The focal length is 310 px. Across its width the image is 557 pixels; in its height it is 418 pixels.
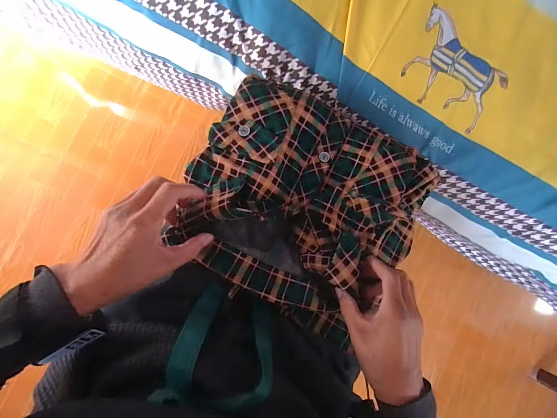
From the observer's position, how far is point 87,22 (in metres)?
0.56

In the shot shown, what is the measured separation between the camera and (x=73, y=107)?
0.92m

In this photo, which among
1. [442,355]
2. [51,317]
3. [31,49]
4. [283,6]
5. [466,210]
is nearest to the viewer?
[51,317]

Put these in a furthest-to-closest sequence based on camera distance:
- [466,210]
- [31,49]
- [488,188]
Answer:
[31,49], [466,210], [488,188]

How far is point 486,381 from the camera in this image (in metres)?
1.01

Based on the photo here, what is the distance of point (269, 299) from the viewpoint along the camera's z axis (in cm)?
38.6

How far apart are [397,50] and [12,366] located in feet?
1.99

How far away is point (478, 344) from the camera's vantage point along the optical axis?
102.3cm

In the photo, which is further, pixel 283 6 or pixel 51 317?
pixel 283 6

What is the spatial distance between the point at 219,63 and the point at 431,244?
850 mm

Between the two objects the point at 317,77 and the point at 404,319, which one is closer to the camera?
the point at 404,319

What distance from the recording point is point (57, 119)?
0.91 meters

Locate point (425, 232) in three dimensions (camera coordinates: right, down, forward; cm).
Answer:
(48.6, 7.8, 98.2)

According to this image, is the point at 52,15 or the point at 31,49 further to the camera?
the point at 31,49

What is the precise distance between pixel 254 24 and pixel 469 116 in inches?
14.41

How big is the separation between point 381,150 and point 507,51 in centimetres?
28.9

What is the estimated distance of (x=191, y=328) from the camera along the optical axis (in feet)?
1.18

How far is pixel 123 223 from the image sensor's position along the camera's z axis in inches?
11.83

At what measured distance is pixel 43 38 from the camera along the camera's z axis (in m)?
0.91

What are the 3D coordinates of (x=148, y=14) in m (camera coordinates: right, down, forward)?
(-0.195, -0.294, 0.478)

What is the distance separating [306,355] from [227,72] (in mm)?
457

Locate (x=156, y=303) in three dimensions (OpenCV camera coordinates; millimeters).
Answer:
(-157, 122, 400)

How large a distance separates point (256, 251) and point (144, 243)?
0.436ft
